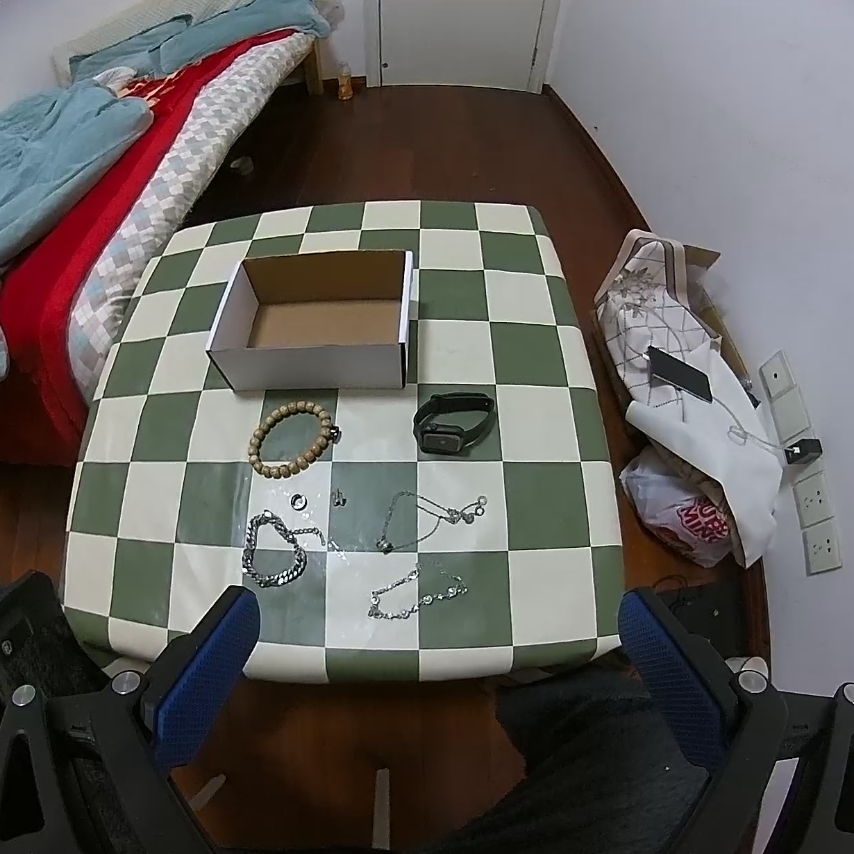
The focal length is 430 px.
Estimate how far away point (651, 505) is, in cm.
75.8
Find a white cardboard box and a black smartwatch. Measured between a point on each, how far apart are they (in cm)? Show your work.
White cardboard box: pixel (312, 319), depth ≈ 42.9 cm
Black smartwatch: pixel (436, 438), depth ≈ 36.2 cm
Offset in the image plane ≈ 19.0 cm
Depth offset = 42.9 - 36.2 = 6.7 cm
Distance = √(offset in the image plane² + depth offset²) = √(19.0² + 6.7²) = 20.1 cm
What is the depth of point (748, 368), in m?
0.757
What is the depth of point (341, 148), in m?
1.299
